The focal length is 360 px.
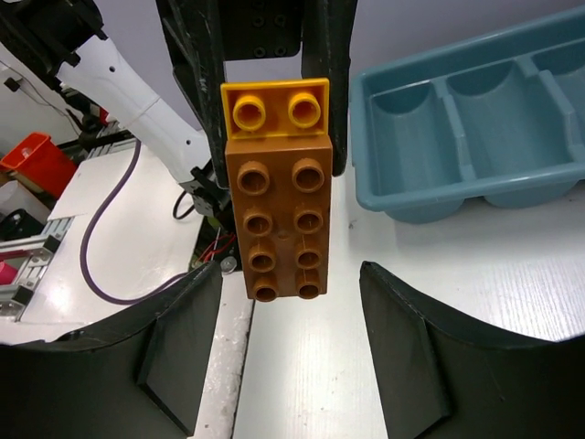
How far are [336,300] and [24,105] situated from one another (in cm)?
302.8

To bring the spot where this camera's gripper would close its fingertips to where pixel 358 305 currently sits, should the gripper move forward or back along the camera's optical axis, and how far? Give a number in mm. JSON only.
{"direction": "forward", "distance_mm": 306}

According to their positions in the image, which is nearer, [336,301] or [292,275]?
[292,275]

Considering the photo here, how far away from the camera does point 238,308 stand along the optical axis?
51.8 centimetres

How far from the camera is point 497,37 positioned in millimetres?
529

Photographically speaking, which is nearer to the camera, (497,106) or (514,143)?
(514,143)

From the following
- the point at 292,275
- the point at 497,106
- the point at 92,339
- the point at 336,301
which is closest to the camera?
the point at 92,339

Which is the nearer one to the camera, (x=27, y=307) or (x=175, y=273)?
(x=175, y=273)

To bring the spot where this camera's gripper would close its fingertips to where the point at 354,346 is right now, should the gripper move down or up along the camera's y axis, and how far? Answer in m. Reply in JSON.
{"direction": "down", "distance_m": 0.132}

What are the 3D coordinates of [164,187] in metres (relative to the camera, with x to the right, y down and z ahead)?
(-0.267, -0.064, 0.765)

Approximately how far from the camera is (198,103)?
0.500 ft

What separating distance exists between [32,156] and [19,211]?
372mm

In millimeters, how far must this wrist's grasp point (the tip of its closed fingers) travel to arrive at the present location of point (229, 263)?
432

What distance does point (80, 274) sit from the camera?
0.692m

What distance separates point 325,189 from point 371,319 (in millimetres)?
50

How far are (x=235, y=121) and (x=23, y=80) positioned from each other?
315.9 cm

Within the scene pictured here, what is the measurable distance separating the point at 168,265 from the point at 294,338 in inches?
11.00

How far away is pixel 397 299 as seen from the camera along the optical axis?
9.9cm

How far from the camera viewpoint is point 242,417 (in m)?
0.424

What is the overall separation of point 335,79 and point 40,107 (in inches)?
126.13

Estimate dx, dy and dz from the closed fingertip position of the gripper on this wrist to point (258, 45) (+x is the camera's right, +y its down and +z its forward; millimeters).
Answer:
(-14, -99, 14)

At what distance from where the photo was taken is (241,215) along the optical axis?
0.381 ft

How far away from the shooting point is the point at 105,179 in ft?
2.865

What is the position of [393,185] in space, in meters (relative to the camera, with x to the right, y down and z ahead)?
(0.153, -0.048, 0.530)

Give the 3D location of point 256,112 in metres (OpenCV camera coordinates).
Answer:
(-0.010, -0.031, 0.107)

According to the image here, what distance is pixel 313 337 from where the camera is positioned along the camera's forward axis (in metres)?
0.451

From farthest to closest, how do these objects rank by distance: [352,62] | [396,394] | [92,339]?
[352,62], [396,394], [92,339]
